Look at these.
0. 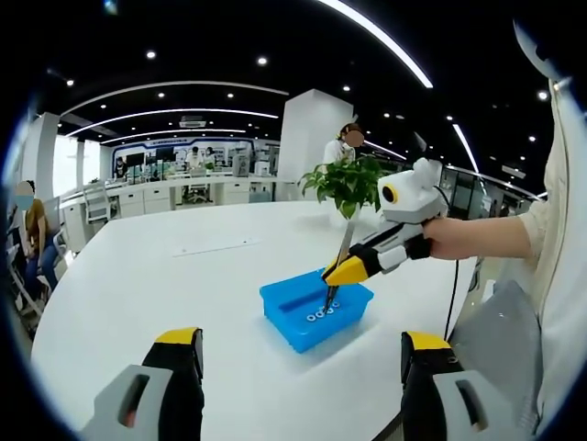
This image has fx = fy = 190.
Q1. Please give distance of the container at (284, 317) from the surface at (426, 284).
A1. roughly 41.5 centimetres

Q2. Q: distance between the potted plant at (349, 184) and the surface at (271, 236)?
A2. roughly 34.1 centimetres

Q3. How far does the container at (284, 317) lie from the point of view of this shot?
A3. roughly 25.2 centimetres

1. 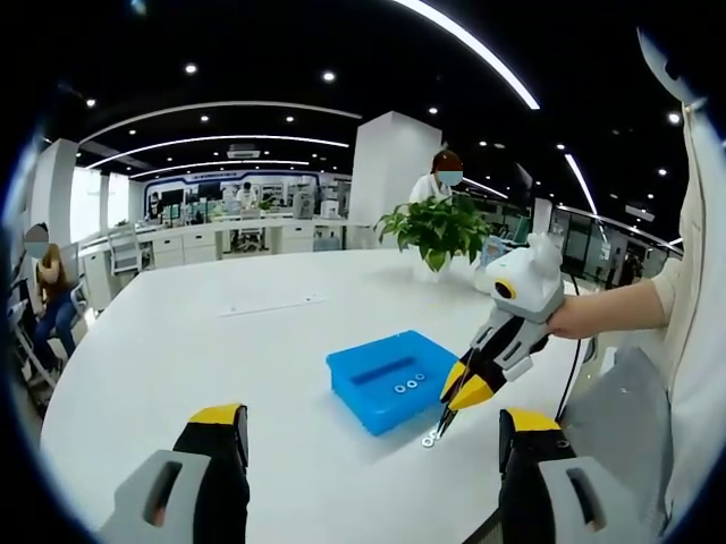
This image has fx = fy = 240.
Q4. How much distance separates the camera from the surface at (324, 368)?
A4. roughly 36.2 centimetres

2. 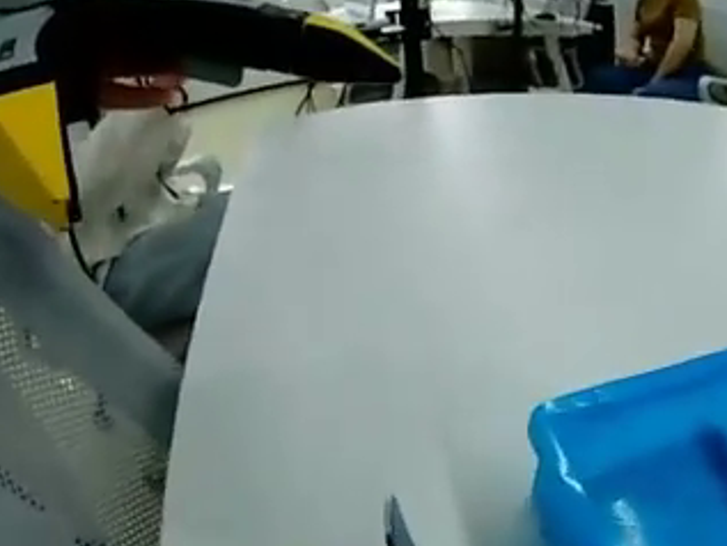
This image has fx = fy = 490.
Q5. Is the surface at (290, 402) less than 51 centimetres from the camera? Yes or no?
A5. yes

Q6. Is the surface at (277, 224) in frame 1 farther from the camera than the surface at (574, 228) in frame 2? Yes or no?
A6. yes

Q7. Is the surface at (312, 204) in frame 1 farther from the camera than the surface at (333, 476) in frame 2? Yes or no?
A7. yes

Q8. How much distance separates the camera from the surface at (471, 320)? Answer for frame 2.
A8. roughly 27.2 centimetres

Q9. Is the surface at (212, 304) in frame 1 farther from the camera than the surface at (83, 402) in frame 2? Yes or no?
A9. yes

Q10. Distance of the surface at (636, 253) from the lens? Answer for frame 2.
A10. roughly 31.0 centimetres

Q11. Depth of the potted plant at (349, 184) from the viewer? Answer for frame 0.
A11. roughly 68.0 centimetres

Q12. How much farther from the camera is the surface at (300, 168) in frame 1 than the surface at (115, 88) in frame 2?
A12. 476.9 centimetres

